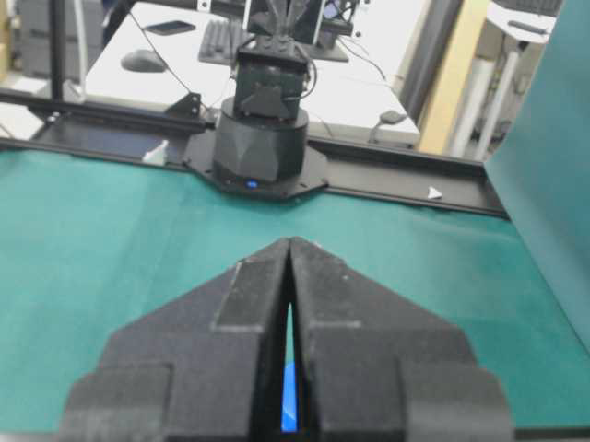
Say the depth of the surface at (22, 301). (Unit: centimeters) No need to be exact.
47 cm
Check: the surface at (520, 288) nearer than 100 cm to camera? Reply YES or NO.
YES
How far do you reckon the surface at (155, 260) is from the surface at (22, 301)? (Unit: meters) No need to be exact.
0.12 m
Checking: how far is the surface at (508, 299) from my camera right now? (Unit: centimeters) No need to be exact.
59 cm
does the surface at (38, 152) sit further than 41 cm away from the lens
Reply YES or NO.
YES
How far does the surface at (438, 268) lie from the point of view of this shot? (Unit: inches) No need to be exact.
24 in
